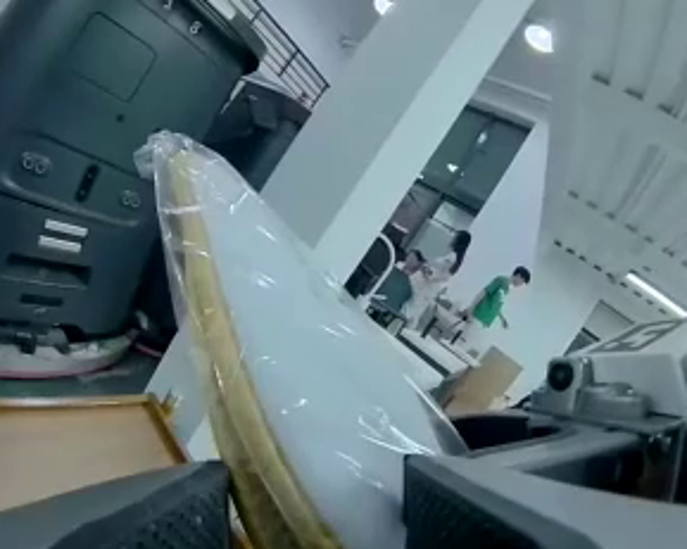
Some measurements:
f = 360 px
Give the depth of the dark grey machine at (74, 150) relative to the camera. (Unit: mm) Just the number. 593
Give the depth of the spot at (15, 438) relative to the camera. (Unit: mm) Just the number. 279
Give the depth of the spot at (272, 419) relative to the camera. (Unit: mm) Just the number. 94
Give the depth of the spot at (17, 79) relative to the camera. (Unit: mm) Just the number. 453
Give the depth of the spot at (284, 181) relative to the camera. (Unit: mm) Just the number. 857
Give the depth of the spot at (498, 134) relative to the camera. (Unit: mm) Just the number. 6017
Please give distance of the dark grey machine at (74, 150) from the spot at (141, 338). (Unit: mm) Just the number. 694
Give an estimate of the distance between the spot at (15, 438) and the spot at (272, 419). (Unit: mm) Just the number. 410
